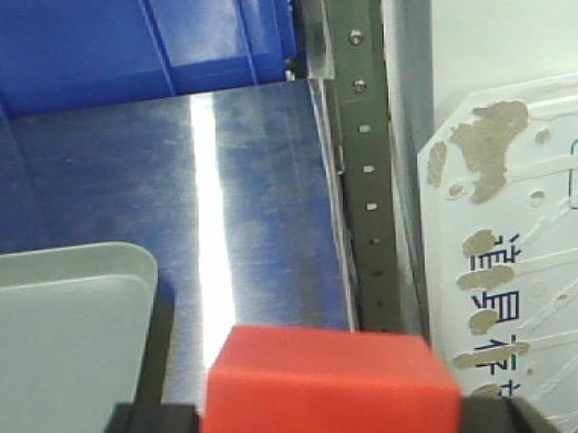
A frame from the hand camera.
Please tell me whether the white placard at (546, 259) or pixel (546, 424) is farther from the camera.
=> The white placard at (546, 259) is further away.
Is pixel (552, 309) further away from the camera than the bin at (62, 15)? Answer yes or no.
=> yes
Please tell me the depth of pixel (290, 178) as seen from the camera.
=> The camera is 47.8 cm from pixel (290, 178).
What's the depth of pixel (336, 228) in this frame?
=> 43.8 cm, roughly.
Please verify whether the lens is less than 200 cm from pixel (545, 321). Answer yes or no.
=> yes
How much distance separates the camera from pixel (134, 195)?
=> About 48.7 cm.
